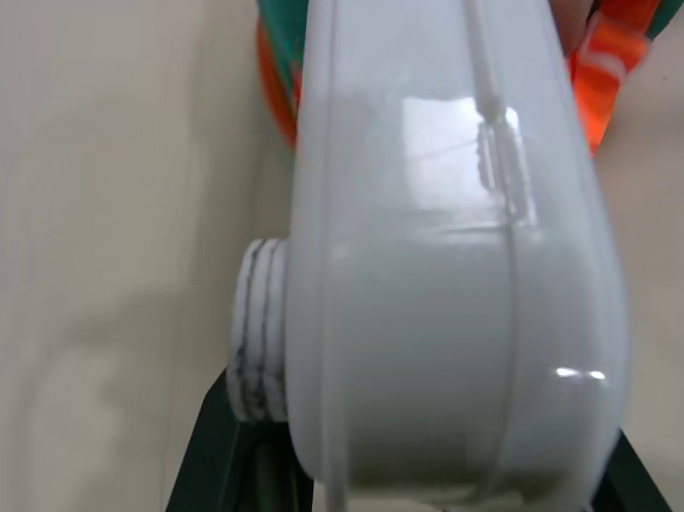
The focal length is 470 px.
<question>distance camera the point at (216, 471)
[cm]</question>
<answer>approximately 6.0cm</answer>
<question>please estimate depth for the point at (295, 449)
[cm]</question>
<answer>approximately 6.0cm</answer>
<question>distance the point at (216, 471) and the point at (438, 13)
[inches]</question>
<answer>approximately 2.8in</answer>
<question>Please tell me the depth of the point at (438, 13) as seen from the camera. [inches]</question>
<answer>approximately 2.6in</answer>
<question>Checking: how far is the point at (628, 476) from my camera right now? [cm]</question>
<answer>approximately 6.3cm</answer>
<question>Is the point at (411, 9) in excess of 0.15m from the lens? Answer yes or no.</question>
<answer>no</answer>
